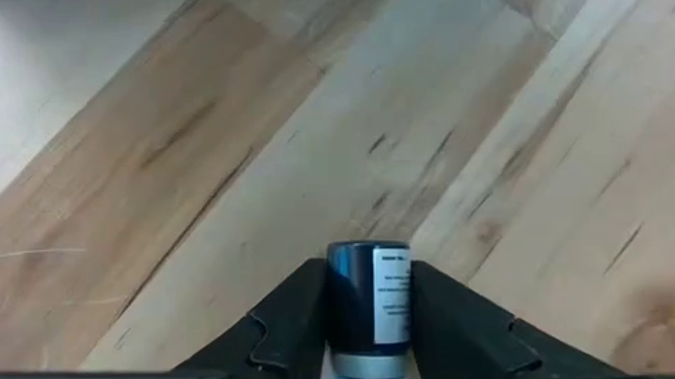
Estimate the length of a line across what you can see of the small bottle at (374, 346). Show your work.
Real span ≈ 1.6 cm
Edge pixels: (329, 346), (408, 346)
Span in pixels = 408 − 329 = 79 px
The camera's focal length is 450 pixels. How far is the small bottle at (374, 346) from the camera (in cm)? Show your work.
Depth = focal length × real span / span in pixels = 450 × 1.6 / 79 = 9.1 cm
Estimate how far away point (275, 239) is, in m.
0.100
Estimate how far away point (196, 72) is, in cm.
10.4
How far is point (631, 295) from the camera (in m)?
0.102
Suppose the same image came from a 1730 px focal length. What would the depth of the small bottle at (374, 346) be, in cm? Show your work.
Depth = focal length × real span / span in pixels = 1730 × 1.6 / 79 = 35.0 cm
